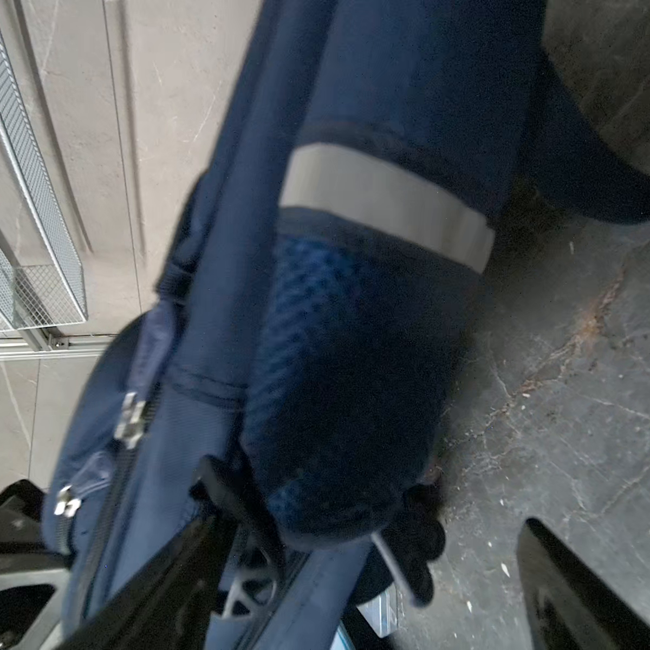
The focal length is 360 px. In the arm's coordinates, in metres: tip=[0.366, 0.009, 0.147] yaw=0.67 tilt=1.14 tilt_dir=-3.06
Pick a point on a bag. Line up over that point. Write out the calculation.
Bag: pixel (377, 168)
Where the gripper would land: (634, 455)
Offset right in the image ≈ 0.015 m (measured in the arm's xy plane; from this camera angle, the point appears left of the landing spot)
Offset up in the image ≈ 0.083 m
Image right, in the arm's axes = (cos(yaw), sin(yaw)) = (cos(0.67), sin(0.67)) = (0.784, 0.621)
Image up, in the arm's axes = (-sin(yaw), cos(yaw)) = (-0.621, 0.784)
Move = offset right · image right + offset up · image up = 0.015 · (0.784, 0.621) + 0.083 · (-0.621, 0.784) = (-0.040, 0.074) m
Target = tip + move = (0.366, 0.009) + (-0.040, 0.074) = (0.326, 0.083) m
Distance to move = √((-0.040)² + 0.074²) = 0.084 m
Already lined up (within 0.02 m)? 0.084 ≥ 0.02, so no
